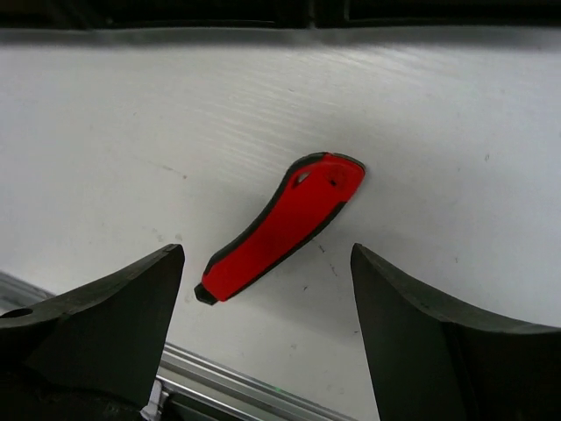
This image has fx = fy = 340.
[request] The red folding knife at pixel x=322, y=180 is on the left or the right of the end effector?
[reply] Measured against the claw, the red folding knife at pixel x=322, y=180 lies right.
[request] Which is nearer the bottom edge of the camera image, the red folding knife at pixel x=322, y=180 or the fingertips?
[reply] The fingertips are nearer the bottom of the camera image than the red folding knife at pixel x=322, y=180.
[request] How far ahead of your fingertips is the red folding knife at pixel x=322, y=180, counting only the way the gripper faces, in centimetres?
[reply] The approach depth from the fingertips to the red folding knife at pixel x=322, y=180 is about 5.9 cm.
